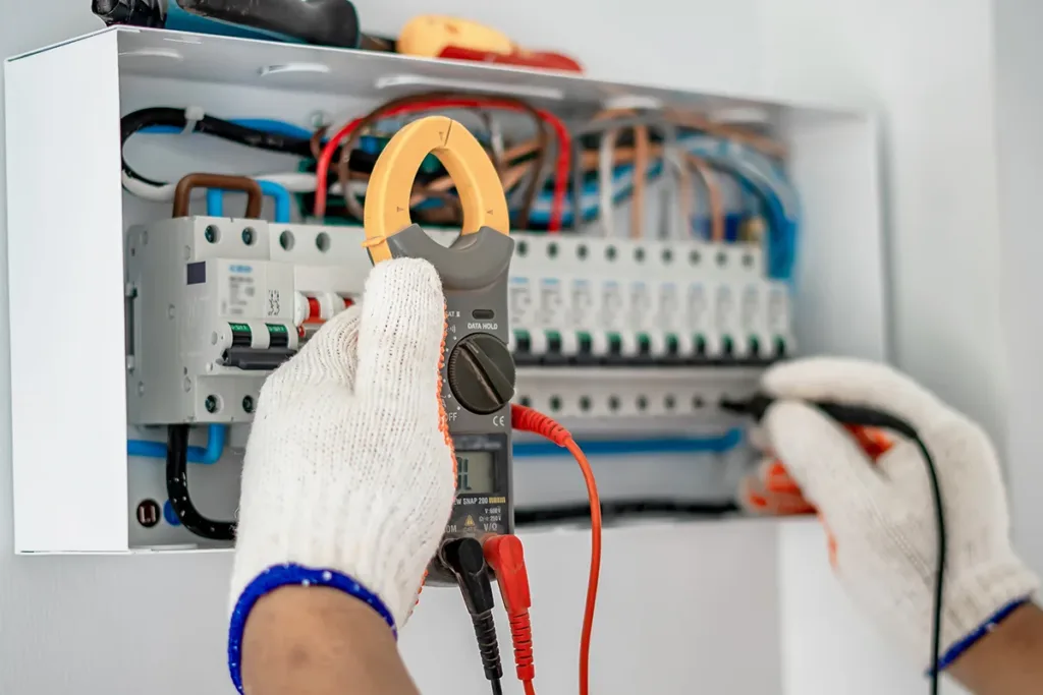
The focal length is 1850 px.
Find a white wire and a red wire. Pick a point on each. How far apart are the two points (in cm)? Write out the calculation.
White wire: at (274, 178), depth ≈ 87.6 cm
Red wire: at (458, 103), depth ≈ 90.7 cm
Offset across the image ≈ 9.5 cm
Depth offset = 90.7 - 87.6 = 3.1 cm
Straight-line distance = sqrt(offset across the image^2 + depth offset^2) = sqrt(9.5^2 + 3.1^2) = 10.0 cm
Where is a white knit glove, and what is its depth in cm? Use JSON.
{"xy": [353, 450], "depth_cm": 70.1}
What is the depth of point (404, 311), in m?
0.732
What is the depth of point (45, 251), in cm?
81.0
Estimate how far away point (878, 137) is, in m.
1.021
